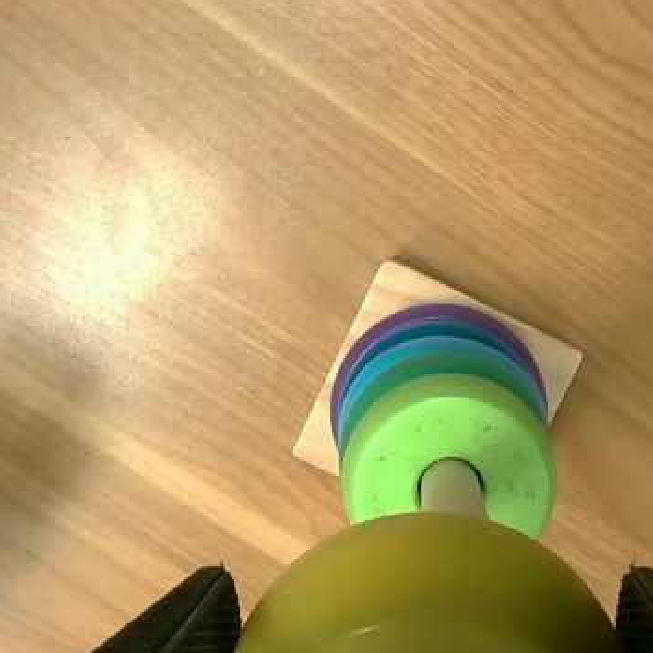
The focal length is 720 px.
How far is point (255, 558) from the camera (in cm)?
29.7
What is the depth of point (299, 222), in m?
0.279
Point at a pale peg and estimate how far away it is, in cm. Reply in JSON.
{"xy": [452, 487], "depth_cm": 15.9}
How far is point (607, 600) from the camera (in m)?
0.306
